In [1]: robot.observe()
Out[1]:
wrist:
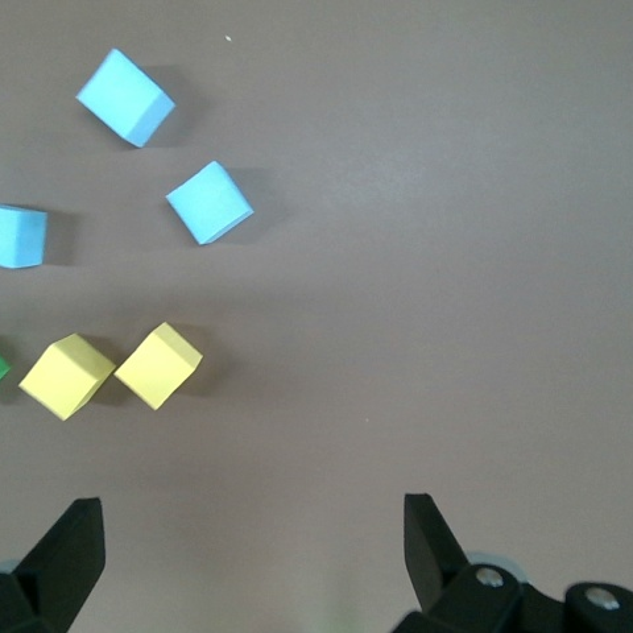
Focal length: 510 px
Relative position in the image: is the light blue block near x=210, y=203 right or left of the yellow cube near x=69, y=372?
right
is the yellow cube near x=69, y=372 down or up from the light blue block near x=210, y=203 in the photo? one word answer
down
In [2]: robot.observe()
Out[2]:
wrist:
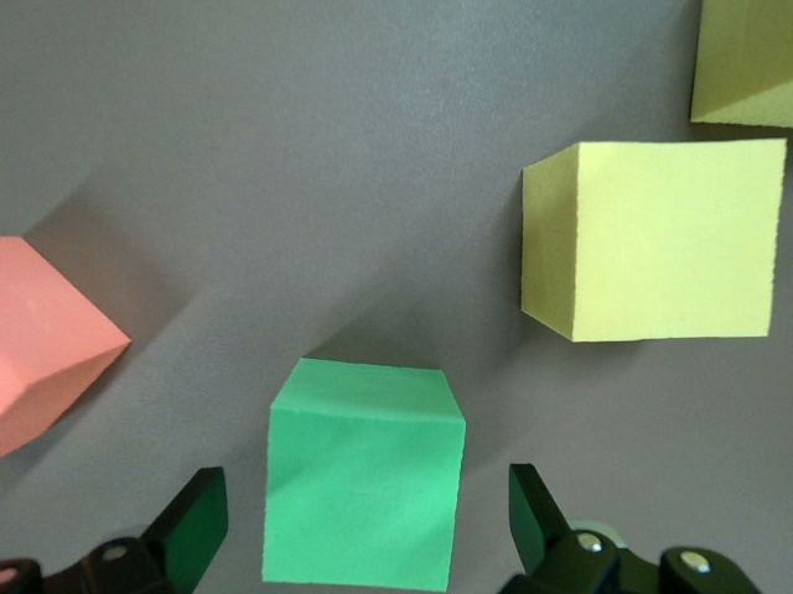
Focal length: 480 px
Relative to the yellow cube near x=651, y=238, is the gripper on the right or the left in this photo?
left
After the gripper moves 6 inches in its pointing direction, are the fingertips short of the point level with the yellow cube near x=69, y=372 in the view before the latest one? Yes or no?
yes
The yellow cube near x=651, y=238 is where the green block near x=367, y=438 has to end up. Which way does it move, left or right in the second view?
right
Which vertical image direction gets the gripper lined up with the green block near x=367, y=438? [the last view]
up
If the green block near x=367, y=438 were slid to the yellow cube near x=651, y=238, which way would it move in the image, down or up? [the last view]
up
